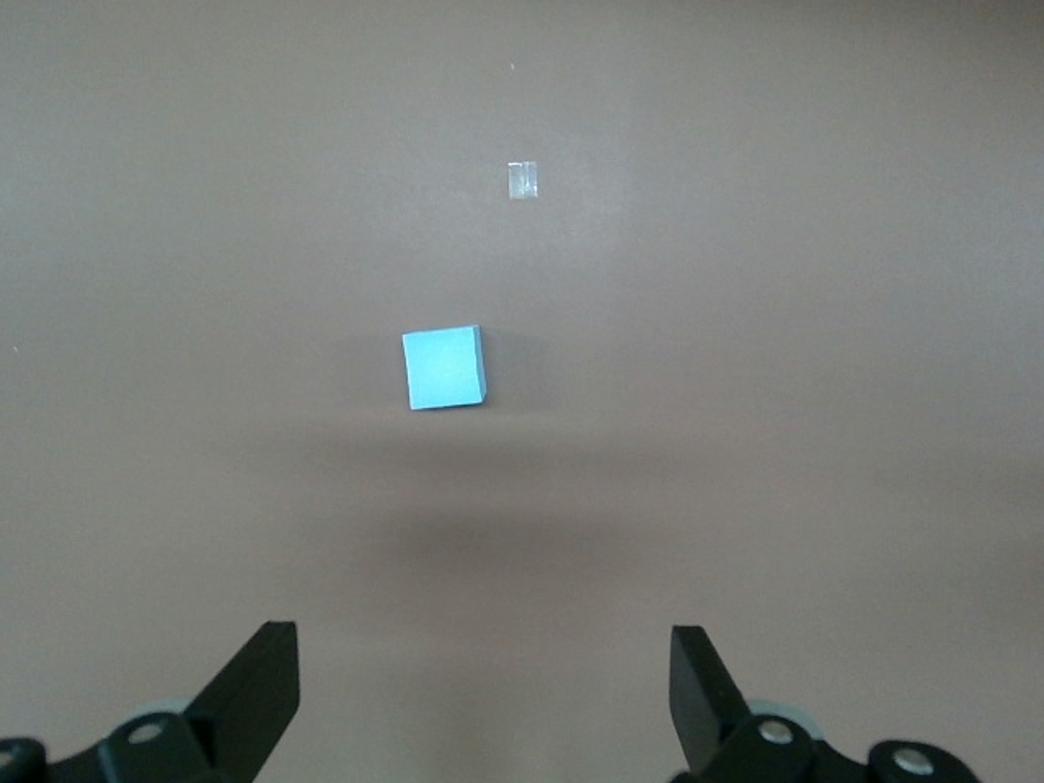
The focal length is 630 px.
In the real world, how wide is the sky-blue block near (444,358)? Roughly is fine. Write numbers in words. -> Six centimetres.
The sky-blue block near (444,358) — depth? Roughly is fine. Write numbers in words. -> Fifty-one centimetres.
